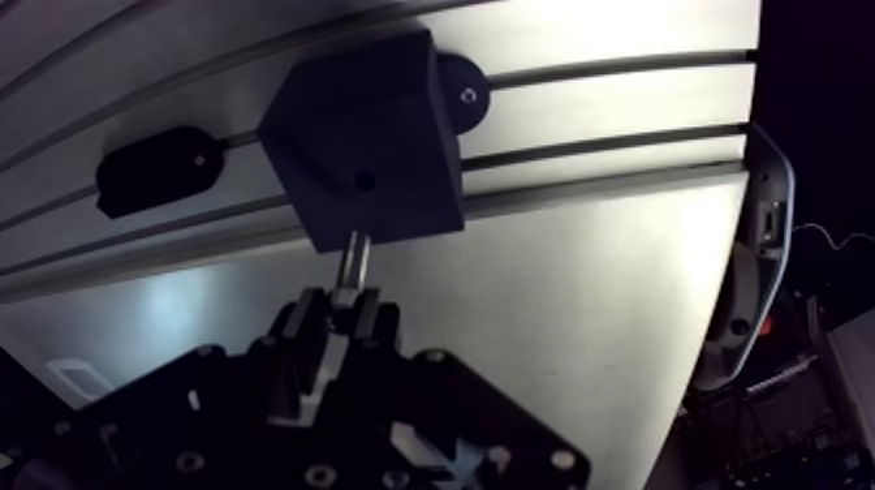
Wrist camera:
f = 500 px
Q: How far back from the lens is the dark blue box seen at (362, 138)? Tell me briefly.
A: About 19.9 centimeters.
